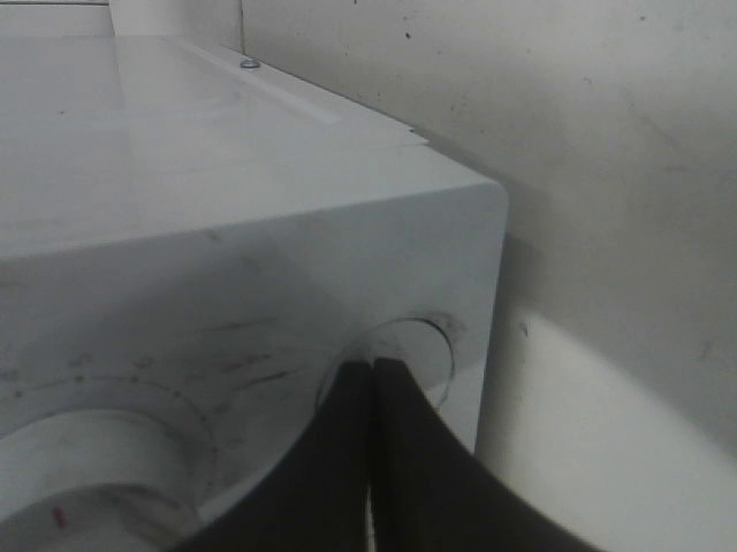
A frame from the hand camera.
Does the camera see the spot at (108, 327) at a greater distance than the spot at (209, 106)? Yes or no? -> No
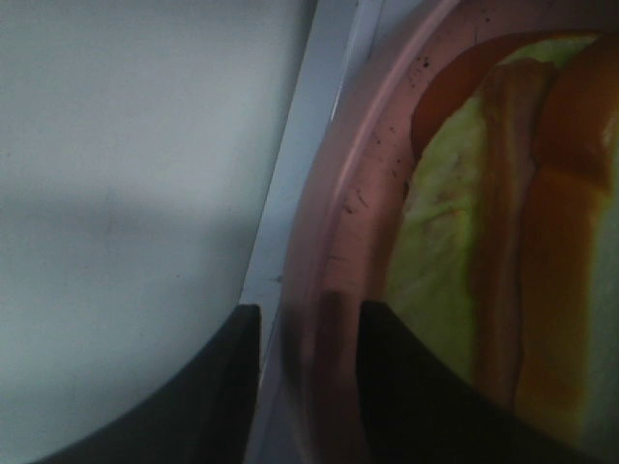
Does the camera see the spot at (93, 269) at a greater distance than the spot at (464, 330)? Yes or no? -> Yes
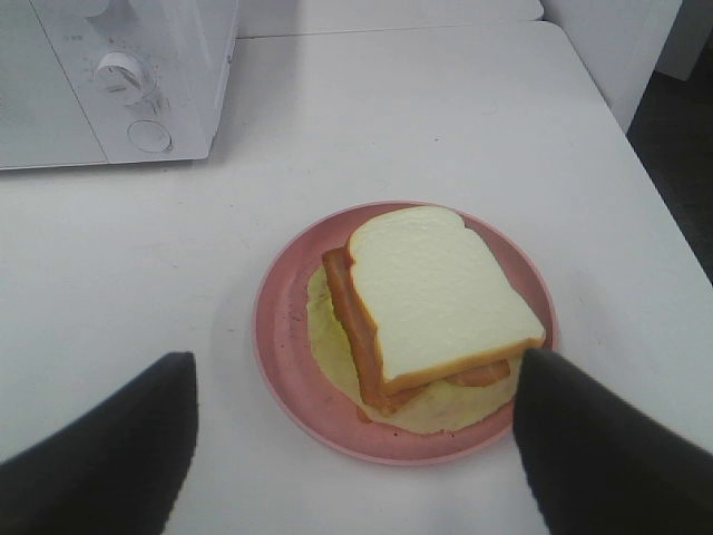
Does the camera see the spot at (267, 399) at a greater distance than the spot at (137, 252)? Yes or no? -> No
